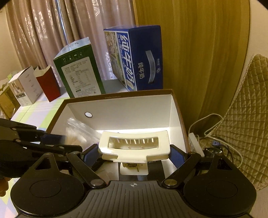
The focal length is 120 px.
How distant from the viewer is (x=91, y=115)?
29.4 cm

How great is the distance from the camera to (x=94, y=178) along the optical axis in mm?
60

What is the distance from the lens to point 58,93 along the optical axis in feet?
1.66

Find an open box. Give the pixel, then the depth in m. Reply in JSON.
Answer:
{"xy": [117, 107], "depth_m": 0.270}

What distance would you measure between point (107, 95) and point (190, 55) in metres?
0.38

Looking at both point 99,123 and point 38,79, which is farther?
point 38,79

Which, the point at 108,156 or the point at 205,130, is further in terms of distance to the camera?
the point at 205,130

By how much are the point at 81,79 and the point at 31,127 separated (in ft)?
0.81

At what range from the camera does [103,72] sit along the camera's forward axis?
4.364 feet

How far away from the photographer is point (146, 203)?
44 mm

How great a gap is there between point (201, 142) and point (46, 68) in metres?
0.86

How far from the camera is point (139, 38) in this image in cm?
25.6

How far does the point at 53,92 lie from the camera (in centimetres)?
48.4

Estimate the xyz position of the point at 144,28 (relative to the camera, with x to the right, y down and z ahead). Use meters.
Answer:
(0.027, -0.205, 0.244)

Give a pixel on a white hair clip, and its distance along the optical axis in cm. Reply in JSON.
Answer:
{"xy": [134, 144], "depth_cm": 13.5}

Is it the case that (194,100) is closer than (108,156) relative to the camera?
No

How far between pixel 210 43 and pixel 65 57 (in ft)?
1.71

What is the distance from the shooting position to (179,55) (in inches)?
16.62

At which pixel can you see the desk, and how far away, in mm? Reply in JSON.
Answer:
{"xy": [38, 110], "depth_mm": 468}

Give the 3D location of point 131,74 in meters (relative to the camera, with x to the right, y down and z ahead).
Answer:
(-0.005, -0.116, 0.339)
